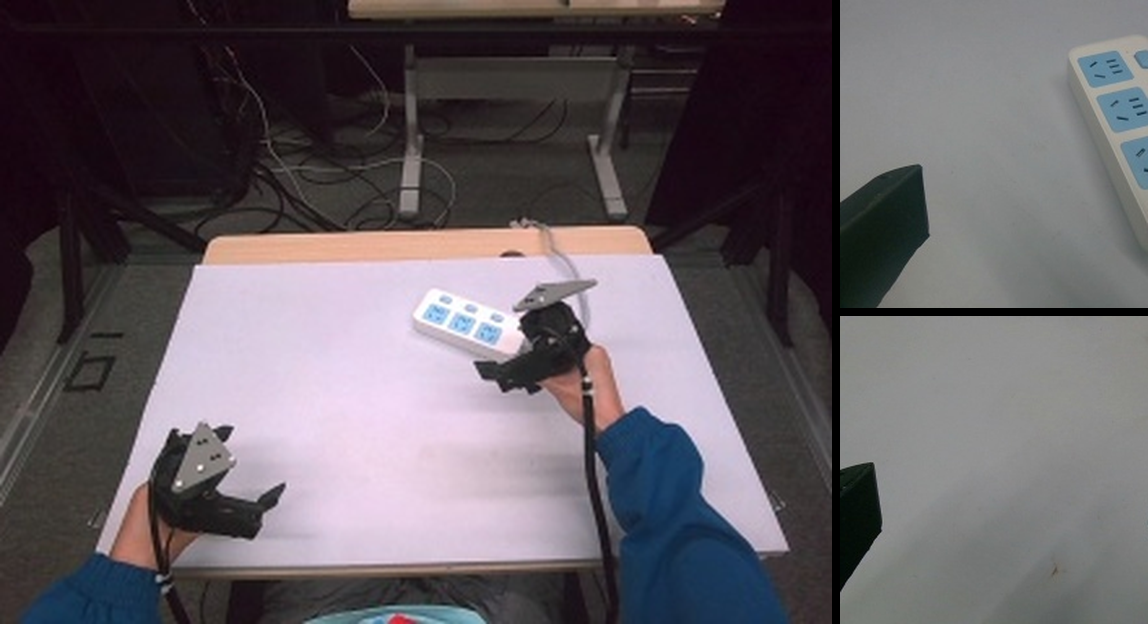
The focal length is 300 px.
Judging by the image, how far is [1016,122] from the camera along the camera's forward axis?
23.8cm

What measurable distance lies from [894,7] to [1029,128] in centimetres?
23.6

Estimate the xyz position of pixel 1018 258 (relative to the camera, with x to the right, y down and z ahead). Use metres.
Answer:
(0.015, 0.063, 0.181)

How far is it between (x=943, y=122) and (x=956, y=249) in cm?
10.4

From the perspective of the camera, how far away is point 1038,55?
0.914 ft

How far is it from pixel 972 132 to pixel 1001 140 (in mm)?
25

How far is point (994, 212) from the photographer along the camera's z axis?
0.655 feet

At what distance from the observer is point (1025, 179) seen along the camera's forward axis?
209mm

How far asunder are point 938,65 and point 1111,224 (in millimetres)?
211

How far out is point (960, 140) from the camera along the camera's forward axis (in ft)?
0.779

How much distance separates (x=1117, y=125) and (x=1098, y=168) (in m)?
0.034

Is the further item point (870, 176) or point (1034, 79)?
point (1034, 79)

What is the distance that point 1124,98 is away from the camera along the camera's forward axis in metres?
0.196

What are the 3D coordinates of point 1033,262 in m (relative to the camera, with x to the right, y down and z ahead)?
(0.024, 0.065, 0.177)

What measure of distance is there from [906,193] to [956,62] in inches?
8.91

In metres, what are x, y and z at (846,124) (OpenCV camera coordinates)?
(-0.119, -0.024, 0.267)

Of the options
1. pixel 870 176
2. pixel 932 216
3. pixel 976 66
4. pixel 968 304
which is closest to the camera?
pixel 968 304

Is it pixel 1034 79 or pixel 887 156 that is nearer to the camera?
pixel 887 156

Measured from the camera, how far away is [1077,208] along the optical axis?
0.624ft

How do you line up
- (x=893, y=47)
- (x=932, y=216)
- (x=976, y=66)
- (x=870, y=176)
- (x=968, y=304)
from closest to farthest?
1. (x=968, y=304)
2. (x=932, y=216)
3. (x=870, y=176)
4. (x=976, y=66)
5. (x=893, y=47)

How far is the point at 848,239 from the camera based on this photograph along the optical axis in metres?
0.067

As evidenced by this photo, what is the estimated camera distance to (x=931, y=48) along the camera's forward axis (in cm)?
30.7

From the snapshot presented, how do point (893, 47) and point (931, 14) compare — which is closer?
point (893, 47)
